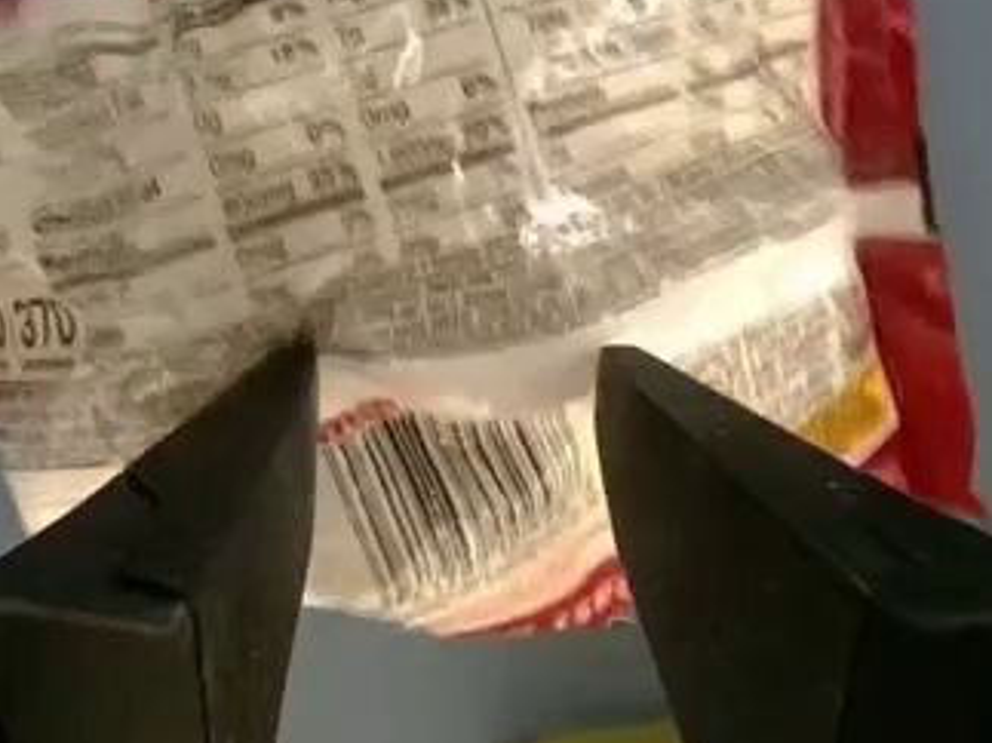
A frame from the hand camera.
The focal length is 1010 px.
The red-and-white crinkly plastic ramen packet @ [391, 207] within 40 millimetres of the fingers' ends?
yes
